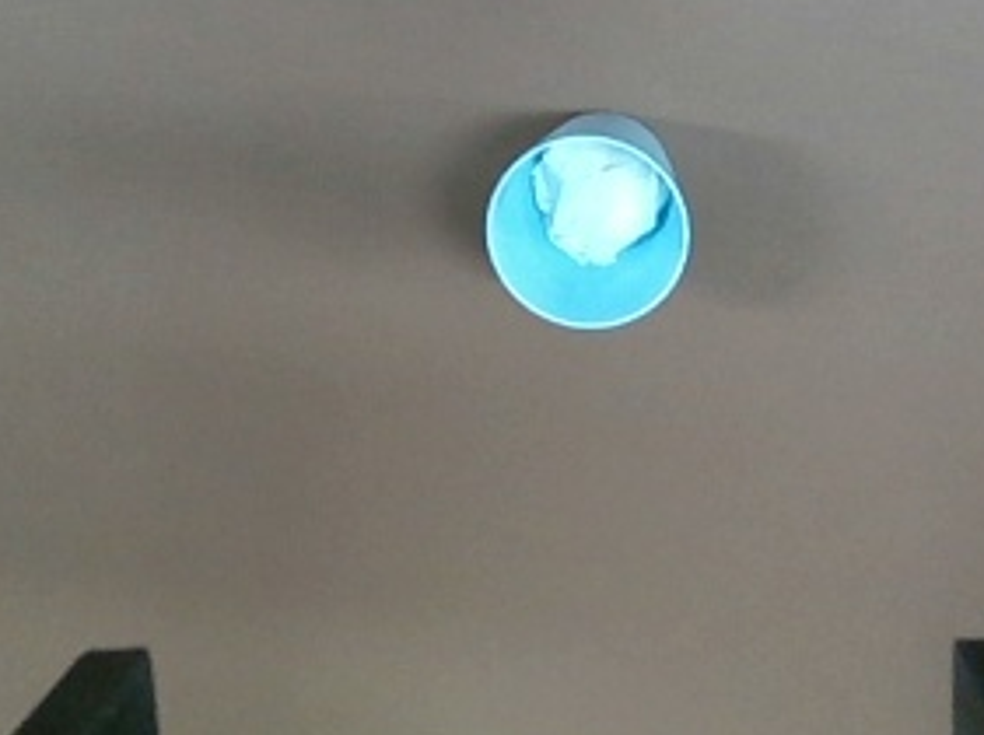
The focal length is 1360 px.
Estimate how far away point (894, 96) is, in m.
0.571
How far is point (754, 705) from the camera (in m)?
0.660
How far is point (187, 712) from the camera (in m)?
0.683
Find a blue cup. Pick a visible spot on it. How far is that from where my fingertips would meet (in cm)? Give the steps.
Where the fingertips would meet: pixel (559, 659), depth ≈ 16.4 cm
Blue cup: pixel (583, 299), depth ≈ 54.8 cm
Forward = object depth - fingertip depth = 54.8 - 16.4 = 38.4 cm
Right of the fingertips ≈ -1.6 cm
Down from the fingertips ≈ -0.6 cm
Straight-line distance = sqrt(forward^2 + right^2 + down^2) = sqrt(38.4^2 + (-1.6)^2 + (-0.6)^2) = 38.4 cm
